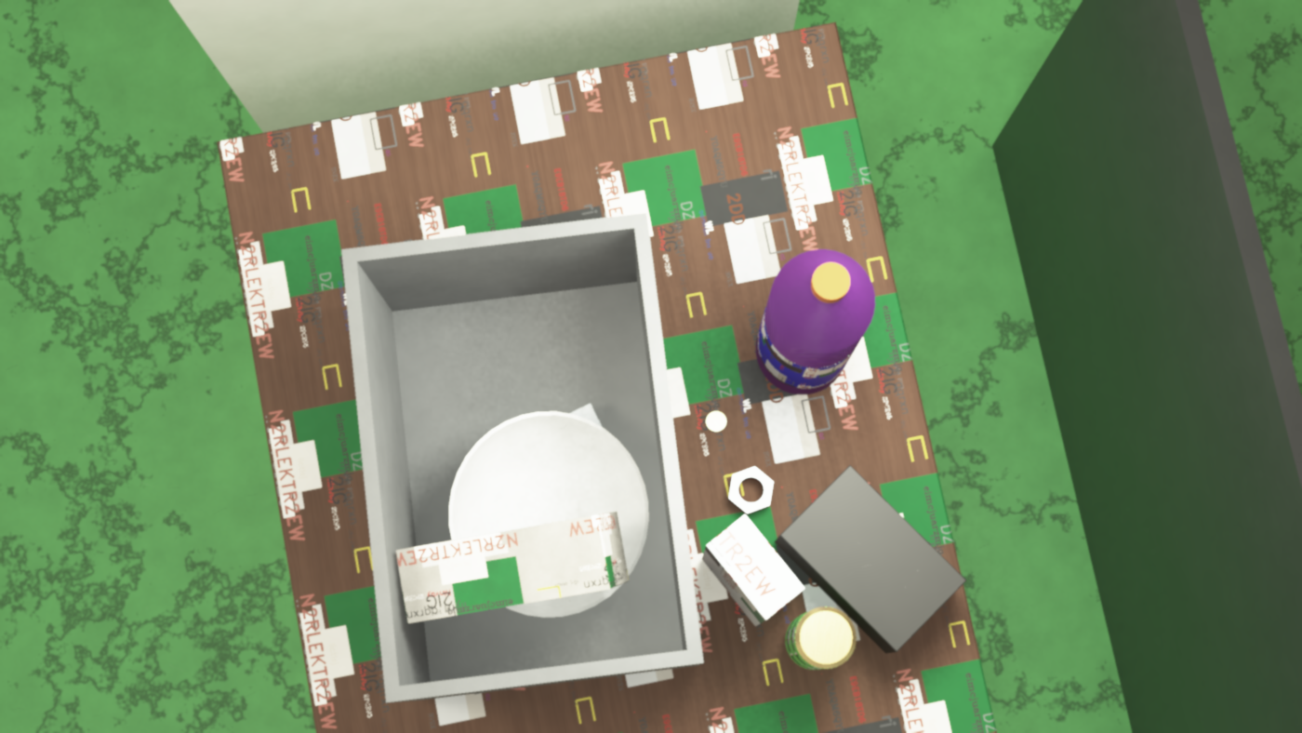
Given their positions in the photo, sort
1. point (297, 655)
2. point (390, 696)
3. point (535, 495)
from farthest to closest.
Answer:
point (297, 655)
point (535, 495)
point (390, 696)

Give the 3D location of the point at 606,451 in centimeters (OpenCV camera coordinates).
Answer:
(-4.1, 7.9, 174.5)

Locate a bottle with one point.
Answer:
[814, 321]

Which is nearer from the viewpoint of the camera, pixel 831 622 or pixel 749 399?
pixel 831 622

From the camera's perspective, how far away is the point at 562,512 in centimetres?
175.2

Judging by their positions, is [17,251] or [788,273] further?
[17,251]

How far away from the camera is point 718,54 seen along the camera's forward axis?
1.855m

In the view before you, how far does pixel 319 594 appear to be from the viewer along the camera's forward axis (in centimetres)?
176.8

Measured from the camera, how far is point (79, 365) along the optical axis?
2473 mm

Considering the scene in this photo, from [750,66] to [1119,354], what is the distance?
57.1 centimetres

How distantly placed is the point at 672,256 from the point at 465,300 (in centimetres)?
20.4

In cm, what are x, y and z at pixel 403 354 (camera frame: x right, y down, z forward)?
(-23.6, -1.1, 180.3)

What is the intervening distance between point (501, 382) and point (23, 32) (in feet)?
3.708

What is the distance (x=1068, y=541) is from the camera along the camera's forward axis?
243.1cm

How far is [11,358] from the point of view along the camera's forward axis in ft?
8.120

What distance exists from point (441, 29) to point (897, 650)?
82.5cm

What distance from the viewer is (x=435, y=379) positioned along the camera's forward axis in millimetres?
1799

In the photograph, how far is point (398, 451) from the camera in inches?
67.86
